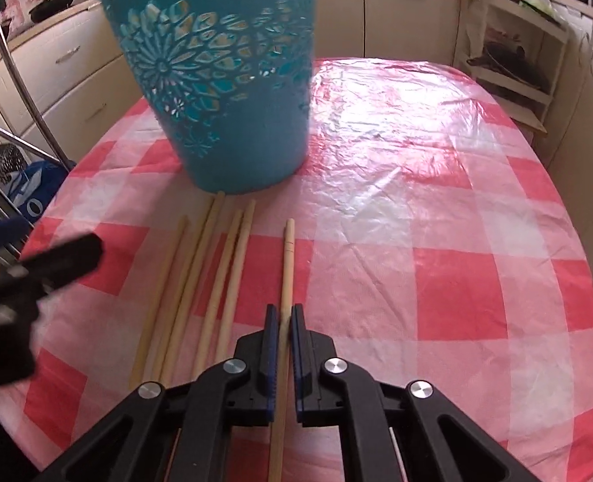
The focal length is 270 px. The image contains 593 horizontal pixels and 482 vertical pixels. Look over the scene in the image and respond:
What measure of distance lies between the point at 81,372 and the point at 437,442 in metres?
0.177

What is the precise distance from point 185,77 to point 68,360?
0.179m

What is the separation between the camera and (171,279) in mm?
148

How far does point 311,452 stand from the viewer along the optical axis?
0.298 ft

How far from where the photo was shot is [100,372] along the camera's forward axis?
0.112 meters

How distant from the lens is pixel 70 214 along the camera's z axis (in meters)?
0.190

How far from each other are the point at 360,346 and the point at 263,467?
7.3 cm

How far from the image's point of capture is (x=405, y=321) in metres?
0.124

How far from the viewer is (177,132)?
0.474ft

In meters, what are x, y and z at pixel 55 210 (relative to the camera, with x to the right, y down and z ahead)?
(-0.245, -0.033, 0.196)

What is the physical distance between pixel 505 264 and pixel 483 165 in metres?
0.098

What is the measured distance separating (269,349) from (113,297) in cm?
11.9

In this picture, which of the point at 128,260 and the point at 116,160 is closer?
the point at 128,260

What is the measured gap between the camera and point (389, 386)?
0.235 feet

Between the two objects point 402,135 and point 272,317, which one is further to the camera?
point 402,135

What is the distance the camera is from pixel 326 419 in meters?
0.065

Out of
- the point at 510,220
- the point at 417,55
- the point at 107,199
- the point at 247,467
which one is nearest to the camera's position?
the point at 247,467

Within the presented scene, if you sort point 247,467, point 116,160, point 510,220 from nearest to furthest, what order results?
point 247,467 → point 510,220 → point 116,160

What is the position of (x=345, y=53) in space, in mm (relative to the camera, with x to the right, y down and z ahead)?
(210, -774, 922)

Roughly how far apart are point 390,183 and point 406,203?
0.021 metres

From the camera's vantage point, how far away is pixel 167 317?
13.3 cm

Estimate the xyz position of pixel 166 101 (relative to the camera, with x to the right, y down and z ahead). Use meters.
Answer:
(-0.070, -0.077, 0.122)

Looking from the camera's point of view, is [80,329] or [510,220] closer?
[80,329]
